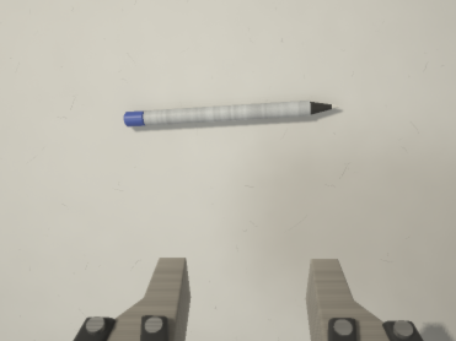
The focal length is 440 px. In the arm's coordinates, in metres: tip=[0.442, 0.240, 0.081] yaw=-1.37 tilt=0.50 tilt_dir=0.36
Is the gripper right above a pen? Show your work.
Pen: at (225, 113)
Spot straight below the gripper: (265, 202)
Offset right in the picture ≈ -0.021 m
Offset up in the picture ≈ 0.050 m
Picture right, in the arm's axes = (cos(yaw), sin(yaw)) = (cos(-1.37), sin(-1.37)) = (0.199, -0.980)
Picture up, in the arm's axes = (-sin(yaw), cos(yaw)) = (0.980, 0.199)
Move = offset right · picture right + offset up · picture up = -0.021 · (0.199, -0.980) + 0.050 · (0.980, 0.199) = (0.045, 0.031) m
Target = tip + move = (0.442, 0.240) + (0.045, 0.031) = (0.487, 0.271) m
Length of the move = √(0.045² + 0.031²) = 0.055 m
Lined up (within 0.02 m)? 0.055 ≥ 0.02, so no
